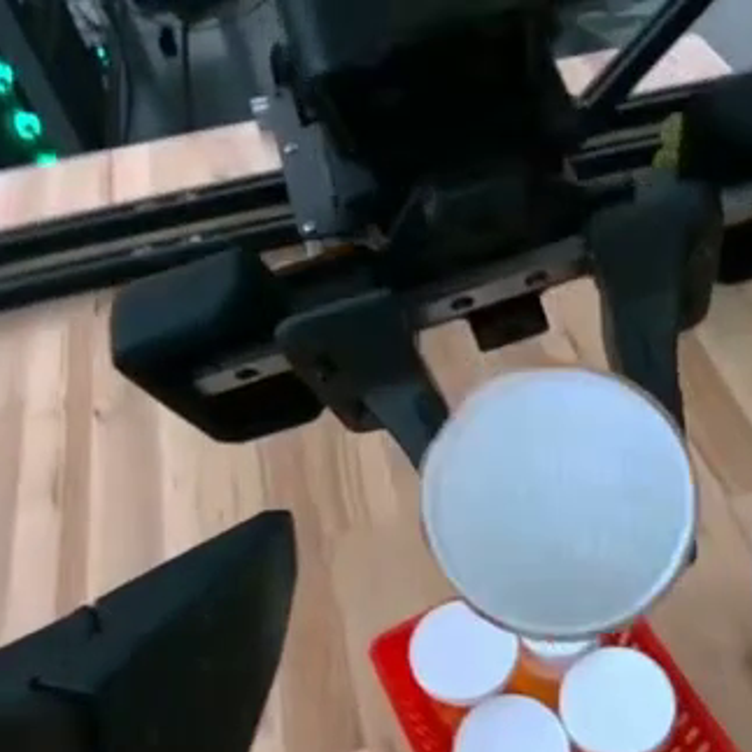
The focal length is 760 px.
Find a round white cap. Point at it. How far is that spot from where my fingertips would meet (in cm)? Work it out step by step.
Where the fingertips would meet: at (540, 557), depth: about 11.0 cm
Round white cap: at (618, 706), depth: about 29.6 cm
Ahead = object depth - fingertip depth = 29.6 - 11.0 = 18.6 cm
Right of the fingertips: about 4.8 cm
Down from the fingertips: about 9.1 cm
Distance = sqrt(ahead^2 + right^2 + down^2) = sqrt(18.6^2 + 4.8^2 + 9.1^2) = 21.3 cm
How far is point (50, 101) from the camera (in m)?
1.69
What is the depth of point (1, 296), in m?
0.56
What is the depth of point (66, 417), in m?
0.50
